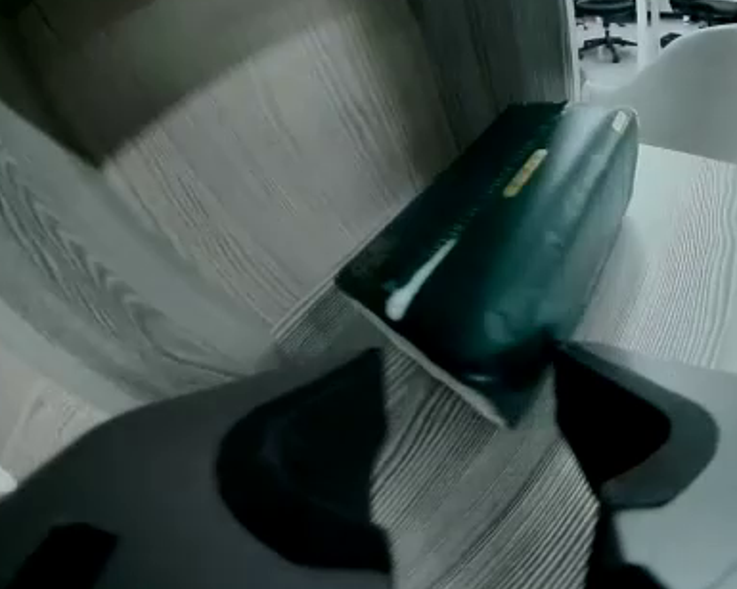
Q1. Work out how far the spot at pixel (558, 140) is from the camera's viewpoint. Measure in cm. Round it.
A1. Approx. 8 centimetres

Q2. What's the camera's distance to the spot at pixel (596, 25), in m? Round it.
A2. Approx. 1.60 metres

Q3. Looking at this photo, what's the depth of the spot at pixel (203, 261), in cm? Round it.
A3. Approx. 20 centimetres

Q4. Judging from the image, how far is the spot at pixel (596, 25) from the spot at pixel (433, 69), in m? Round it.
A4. Approx. 3.89 metres

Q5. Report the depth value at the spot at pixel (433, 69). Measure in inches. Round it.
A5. Approx. 8 inches

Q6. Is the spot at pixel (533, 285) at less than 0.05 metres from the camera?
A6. No

